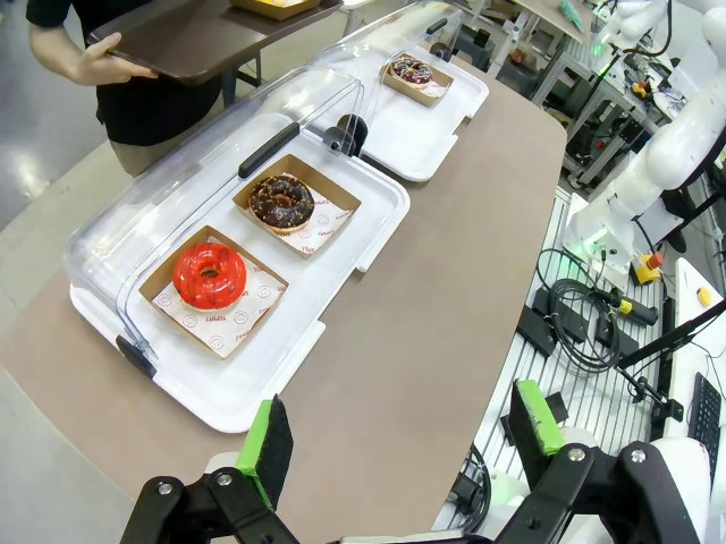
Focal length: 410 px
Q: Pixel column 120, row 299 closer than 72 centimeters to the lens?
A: Yes
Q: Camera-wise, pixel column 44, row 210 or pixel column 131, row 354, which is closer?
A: Pixel column 131, row 354
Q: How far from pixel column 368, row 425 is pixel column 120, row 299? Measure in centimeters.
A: Approx. 31.6 centimeters
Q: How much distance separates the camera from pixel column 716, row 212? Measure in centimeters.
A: Approx. 306.4 centimeters
